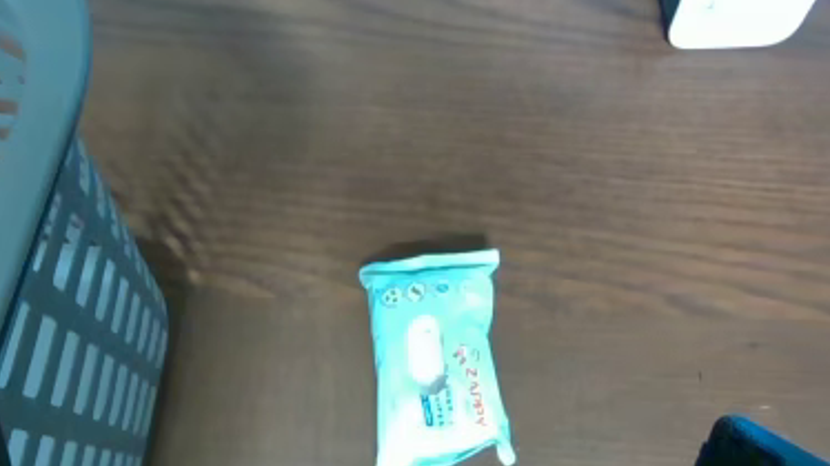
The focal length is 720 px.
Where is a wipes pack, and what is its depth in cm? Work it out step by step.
Position in the image: (442, 420)
Opposite edges: (378, 372), (493, 362)
Size in the image = sqrt((493 - 378)^2 + (372 - 362)^2) = 115 px
Actual size ≈ 6.5 cm
Distance = focal length * actual size / size in the image = 720 * 6.5 / 115 = 40.7 cm
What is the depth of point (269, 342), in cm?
44.9
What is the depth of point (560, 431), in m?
0.417
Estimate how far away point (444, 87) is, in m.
0.514
